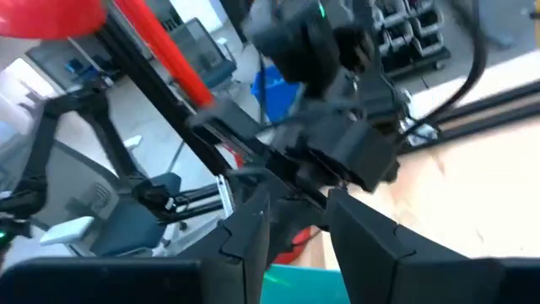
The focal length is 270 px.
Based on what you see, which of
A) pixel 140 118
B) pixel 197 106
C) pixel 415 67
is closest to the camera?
pixel 197 106

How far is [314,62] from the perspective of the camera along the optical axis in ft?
0.73

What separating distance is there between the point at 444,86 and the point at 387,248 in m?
0.72

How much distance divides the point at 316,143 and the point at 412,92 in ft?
6.74

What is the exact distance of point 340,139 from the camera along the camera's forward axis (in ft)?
0.60

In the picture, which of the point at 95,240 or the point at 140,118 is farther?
the point at 140,118

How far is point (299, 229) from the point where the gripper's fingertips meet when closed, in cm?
12.0

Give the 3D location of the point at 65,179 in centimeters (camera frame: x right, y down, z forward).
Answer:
(-112.2, 14.0, 147.5)

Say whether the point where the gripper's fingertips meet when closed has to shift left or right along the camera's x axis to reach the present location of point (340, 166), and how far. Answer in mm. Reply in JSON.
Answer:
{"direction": "right", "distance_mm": 35}

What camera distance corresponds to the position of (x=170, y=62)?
0.928 ft

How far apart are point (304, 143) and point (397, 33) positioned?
84.13 inches

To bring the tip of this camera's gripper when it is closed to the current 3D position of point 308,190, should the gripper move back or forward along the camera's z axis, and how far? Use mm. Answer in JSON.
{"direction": "forward", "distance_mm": 103}

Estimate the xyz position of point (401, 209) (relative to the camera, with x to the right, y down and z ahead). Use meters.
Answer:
(0.230, 0.099, 0.480)

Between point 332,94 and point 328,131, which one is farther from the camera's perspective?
point 332,94

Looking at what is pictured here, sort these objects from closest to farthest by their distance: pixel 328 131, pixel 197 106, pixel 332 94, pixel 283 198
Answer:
pixel 328 131 < pixel 283 198 < pixel 332 94 < pixel 197 106

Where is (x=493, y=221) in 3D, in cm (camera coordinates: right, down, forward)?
(32.9, 10.0, 40.0)

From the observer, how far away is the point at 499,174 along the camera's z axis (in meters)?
0.44

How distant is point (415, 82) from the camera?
6.657ft

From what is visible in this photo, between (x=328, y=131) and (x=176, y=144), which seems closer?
(x=328, y=131)

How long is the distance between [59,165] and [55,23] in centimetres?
153.5

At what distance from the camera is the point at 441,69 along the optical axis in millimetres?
2004

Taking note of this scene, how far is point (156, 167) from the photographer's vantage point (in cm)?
273.3

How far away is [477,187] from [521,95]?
225 mm

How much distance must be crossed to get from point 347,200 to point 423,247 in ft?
0.11

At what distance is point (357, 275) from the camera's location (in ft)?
0.25

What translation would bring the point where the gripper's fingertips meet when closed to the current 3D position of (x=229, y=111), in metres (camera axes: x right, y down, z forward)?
(-0.039, -0.047, 0.075)

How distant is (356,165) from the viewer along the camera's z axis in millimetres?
174
